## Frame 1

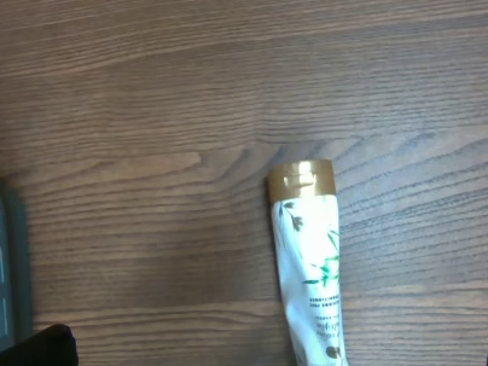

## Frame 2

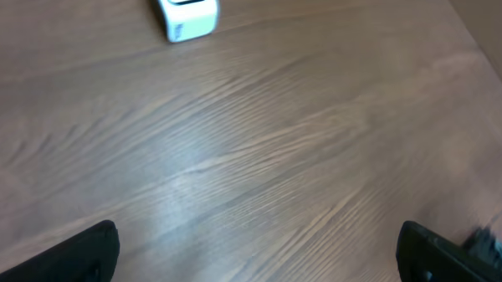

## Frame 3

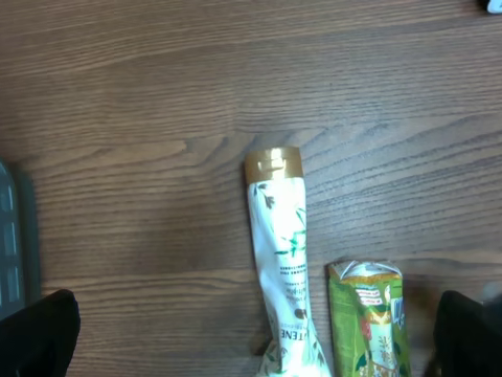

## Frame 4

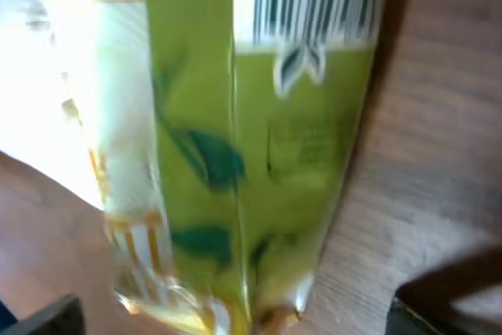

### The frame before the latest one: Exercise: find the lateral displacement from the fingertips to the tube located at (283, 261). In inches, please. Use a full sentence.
Laterally, the tube located at (283, 261) lies away from the gripper tips by 1.0 inches to the right.

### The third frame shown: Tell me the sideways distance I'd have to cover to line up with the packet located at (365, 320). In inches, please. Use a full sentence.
To line the gripper up with the packet located at (365, 320), it needs to move 3.5 inches to the right.

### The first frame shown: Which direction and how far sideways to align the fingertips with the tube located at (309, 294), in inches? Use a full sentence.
I need to move sideways to line up with the tube located at (309, 294), and the move is 0.9 inches to the right.

